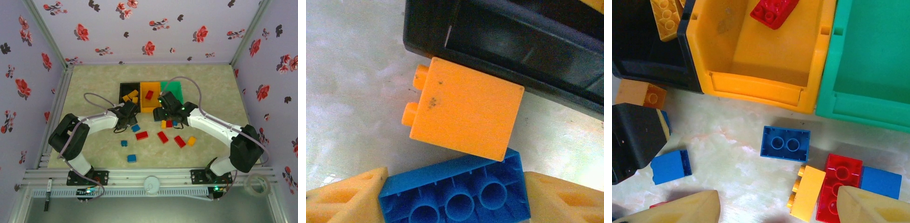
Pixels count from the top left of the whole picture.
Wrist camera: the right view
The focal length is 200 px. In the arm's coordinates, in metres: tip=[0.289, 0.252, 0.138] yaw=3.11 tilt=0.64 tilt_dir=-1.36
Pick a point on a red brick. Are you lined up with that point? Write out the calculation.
Red brick: pixel (842, 173)
Spot straight below the gripper: (797, 174)
Gap right in the picture ≈ 0.045 m
Gap up in the picture ≈ 0.001 m
Picture right, in the arm's axes = (cos(yaw), sin(yaw)) = (cos(3.11), sin(3.11)) = (-1.000, 0.032)
Picture up, in the arm's axes = (-sin(yaw), cos(yaw)) = (-0.032, -1.000)
Move = gap right × picture right + gap up × picture up = 0.045 × (-1.000, 0.032) + 0.001 × (-0.032, -1.000) = (-0.045, 0.000) m
Goal = tip + move = (0.289, 0.252) + (-0.045, 0.000) = (0.244, 0.252) m
Distance to move = √((-0.045)² + 0.000²) = 0.045 m
Lined up (within 0.02 m)? 0.045 ≥ 0.02, so no
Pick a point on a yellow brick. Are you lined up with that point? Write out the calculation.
Yellow brick: pixel (806, 193)
Spot straight below the gripper: (797, 174)
Gap right in the picture ≈ 0.010 m
Gap up in the picture ≈ -0.015 m
Picture right, in the arm's axes = (cos(yaw), sin(yaw)) = (cos(3.11), sin(3.11)) = (-1.000, 0.032)
Picture up, in the arm's axes = (-sin(yaw), cos(yaw)) = (-0.032, -1.000)
Move = gap right × picture right + gap up × picture up = 0.010 × (-1.000, 0.032) + (-0.015) × (-0.032, -1.000) = (-0.010, 0.015) m
Goal = tip + move = (0.289, 0.252) + (-0.010, 0.015) = (0.279, 0.267) m
Distance to move = √((-0.010)² + 0.015²) = 0.018 m
Lined up (within 0.02 m)? 0.018 < 0.02, so yes
